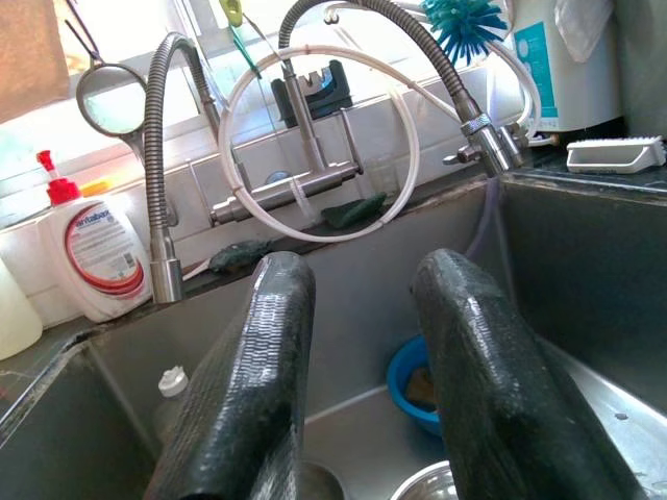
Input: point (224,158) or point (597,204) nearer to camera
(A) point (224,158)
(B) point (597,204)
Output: B
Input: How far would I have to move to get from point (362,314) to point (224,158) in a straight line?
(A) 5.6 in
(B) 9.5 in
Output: B
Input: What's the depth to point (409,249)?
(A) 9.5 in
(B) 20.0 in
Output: B
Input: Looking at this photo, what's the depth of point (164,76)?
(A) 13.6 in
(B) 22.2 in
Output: A
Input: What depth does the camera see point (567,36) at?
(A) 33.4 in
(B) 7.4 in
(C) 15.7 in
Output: C
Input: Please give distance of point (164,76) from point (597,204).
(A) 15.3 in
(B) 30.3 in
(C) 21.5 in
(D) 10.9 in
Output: A
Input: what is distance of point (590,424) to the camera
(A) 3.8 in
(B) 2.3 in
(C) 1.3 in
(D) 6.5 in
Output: B
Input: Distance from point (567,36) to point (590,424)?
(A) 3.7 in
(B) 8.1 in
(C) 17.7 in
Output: C
